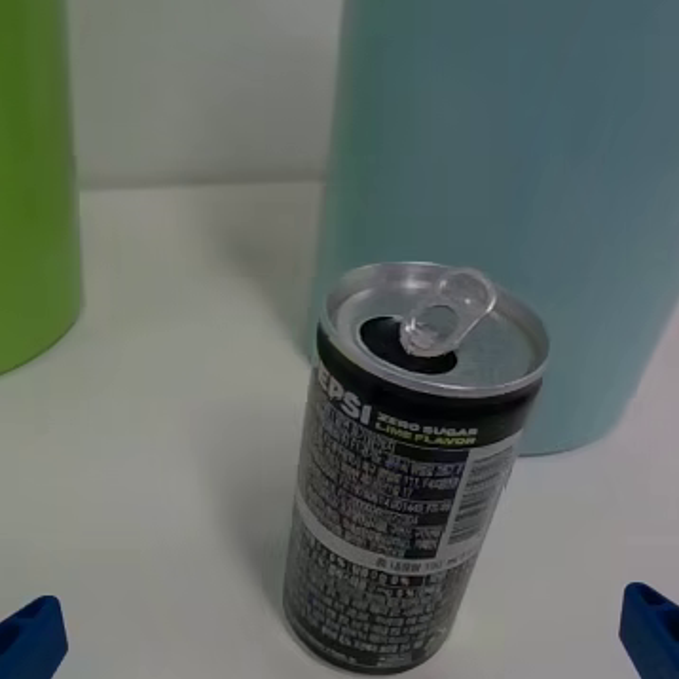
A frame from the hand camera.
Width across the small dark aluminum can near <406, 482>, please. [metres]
0.050 m.
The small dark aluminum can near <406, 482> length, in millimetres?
111 mm.
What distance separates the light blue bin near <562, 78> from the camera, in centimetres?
21.1 cm.
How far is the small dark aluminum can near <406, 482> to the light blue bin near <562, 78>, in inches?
5.1 in.
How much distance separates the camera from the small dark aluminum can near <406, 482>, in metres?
0.161 m.
